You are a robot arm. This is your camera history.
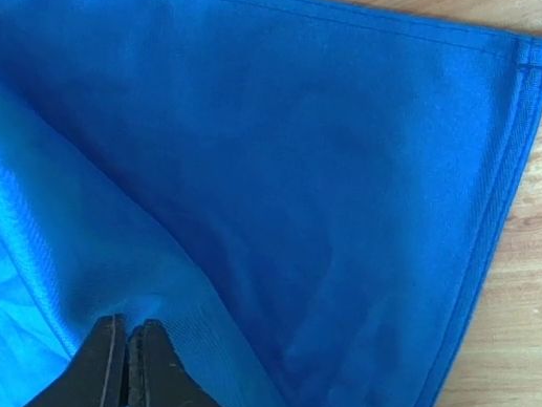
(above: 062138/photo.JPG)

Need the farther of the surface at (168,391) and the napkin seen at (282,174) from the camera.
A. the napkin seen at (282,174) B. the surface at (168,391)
A
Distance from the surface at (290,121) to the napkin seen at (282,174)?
1.9cm
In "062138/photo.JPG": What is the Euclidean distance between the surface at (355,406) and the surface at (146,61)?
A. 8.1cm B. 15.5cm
B
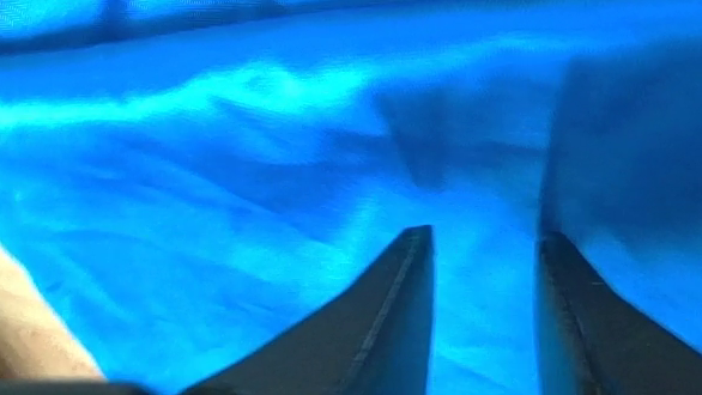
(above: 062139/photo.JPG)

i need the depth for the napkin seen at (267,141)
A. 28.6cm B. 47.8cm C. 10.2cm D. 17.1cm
D
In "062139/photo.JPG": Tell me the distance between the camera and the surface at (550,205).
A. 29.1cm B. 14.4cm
B
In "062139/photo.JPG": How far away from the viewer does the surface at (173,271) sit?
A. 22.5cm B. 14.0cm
A
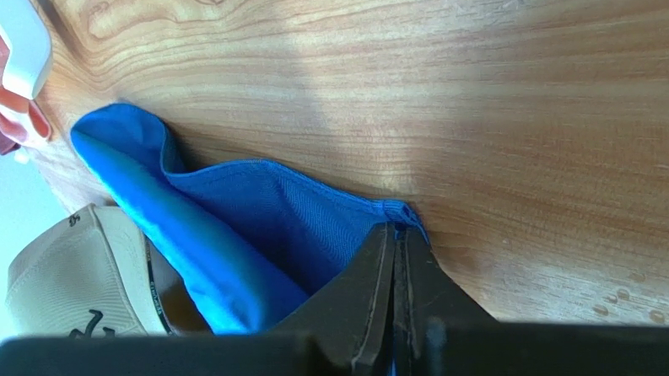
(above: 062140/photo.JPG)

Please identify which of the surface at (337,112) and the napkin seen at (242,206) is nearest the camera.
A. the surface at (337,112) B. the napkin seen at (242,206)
A
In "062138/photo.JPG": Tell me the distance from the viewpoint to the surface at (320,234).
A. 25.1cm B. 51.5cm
A
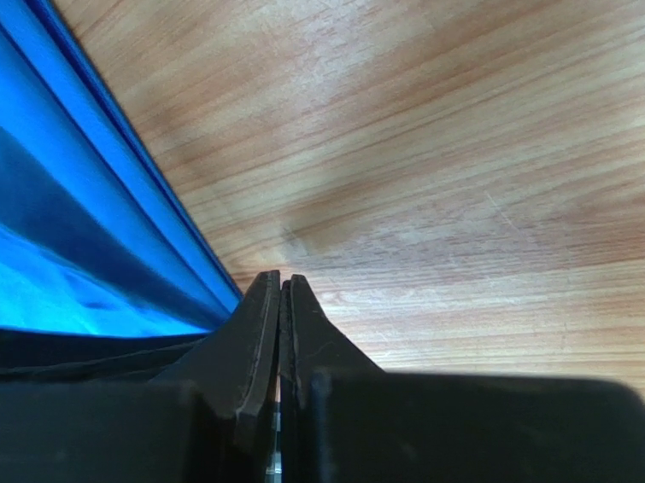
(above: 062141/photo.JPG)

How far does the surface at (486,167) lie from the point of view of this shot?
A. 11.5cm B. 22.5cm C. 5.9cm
A
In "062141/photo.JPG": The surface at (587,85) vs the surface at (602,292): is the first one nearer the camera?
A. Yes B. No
A
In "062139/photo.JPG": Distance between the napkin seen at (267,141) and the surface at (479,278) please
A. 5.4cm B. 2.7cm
A
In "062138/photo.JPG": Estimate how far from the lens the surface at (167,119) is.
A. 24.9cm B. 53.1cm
A
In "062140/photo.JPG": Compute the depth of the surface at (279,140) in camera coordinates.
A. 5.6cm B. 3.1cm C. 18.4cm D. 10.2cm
C
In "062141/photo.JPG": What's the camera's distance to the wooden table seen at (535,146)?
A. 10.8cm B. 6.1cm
A
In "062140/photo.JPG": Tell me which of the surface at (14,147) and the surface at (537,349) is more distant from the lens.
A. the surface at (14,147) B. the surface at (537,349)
A
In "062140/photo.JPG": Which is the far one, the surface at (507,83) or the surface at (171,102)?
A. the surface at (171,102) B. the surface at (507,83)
A
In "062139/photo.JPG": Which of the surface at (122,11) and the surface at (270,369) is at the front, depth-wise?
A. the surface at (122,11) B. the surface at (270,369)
B
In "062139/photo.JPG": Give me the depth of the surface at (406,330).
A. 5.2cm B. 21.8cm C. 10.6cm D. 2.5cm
C
